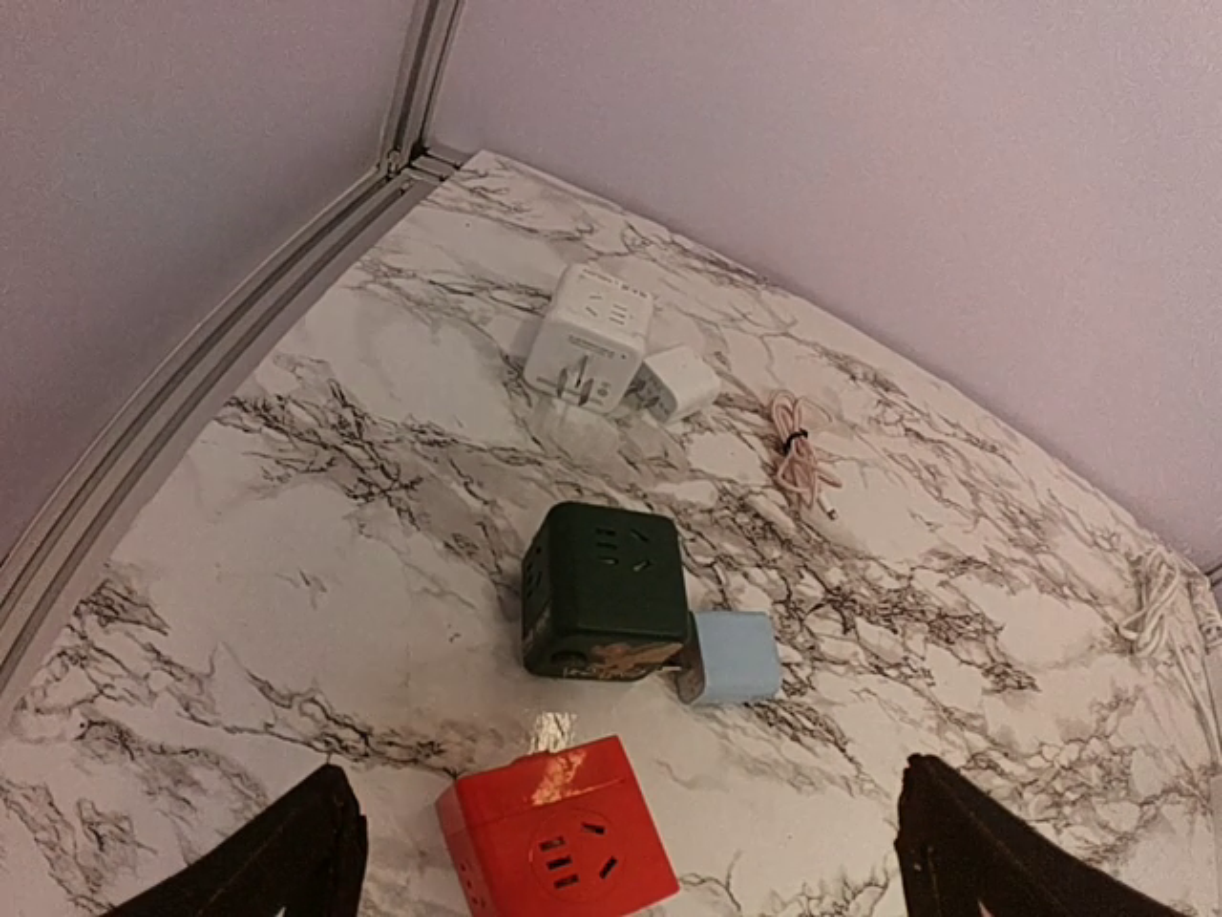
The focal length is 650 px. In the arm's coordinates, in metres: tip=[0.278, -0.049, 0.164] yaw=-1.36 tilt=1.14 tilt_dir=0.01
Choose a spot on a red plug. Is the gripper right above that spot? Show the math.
Red plug: at (548, 831)
Going straight down, the gripper lands at: (497, 848)
Offset right in the image ≈ 0.016 m
Offset up in the image ≈ 0.007 m
Image right, in the arm's axes = (cos(yaw), sin(yaw)) = (cos(-1.36), sin(-1.36)) = (0.209, -0.978)
Image up, in the arm's axes = (-sin(yaw), cos(yaw)) = (0.978, 0.209)
Move = offset right × image right + offset up × image up = 0.016 × (0.209, -0.978) + 0.007 × (0.978, 0.209) = (0.010, -0.014) m
New position = tip + move = (0.278, -0.049) + (0.010, -0.014) = (0.288, -0.063) m
Length of the move = √(0.010² + (-0.014)²) = 0.017 m
Lined up (within 0.02 m)? 0.017 < 0.02, so yes
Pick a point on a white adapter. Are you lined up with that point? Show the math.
White adapter: at (587, 352)
Going straight down, the gripper lands at: (497, 848)
Offset right in the image ≈ 0.028 m
Offset up in the image ≈ 0.242 m
Image right, in the arm's axes = (cos(yaw), sin(yaw)) = (cos(-1.36), sin(-1.36)) = (0.209, -0.978)
Image up, in the arm's axes = (-sin(yaw), cos(yaw)) = (0.978, 0.209)
Move = offset right × image right + offset up × image up = 0.028 × (0.209, -0.978) + 0.242 × (0.978, 0.209) = (0.243, 0.023) m
New position = tip + move = (0.278, -0.049) + (0.243, 0.023) = (0.521, -0.026) m
Length of the move = √(0.243² + 0.023²) = 0.244 m
Lined up (within 0.02 m)? 0.244 ≥ 0.02, so no
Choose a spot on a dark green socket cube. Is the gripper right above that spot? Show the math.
Dark green socket cube: at (604, 600)
Going straight down, the gripper lands at: (497, 848)
Offset right in the image ≈ 0.034 m
Offset up in the image ≈ 0.094 m
Image right, in the arm's axes = (cos(yaw), sin(yaw)) = (cos(-1.36), sin(-1.36)) = (0.209, -0.978)
Image up, in the arm's axes = (-sin(yaw), cos(yaw)) = (0.978, 0.209)
Move = offset right × image right + offset up × image up = 0.034 × (0.209, -0.978) + 0.094 × (0.978, 0.209) = (0.099, -0.014) m
New position = tip + move = (0.278, -0.049) + (0.099, -0.014) = (0.377, -0.063) m
Length of the move = √(0.099² + (-0.014)²) = 0.100 m
Lined up (within 0.02 m)? 0.100 ≥ 0.02, so no
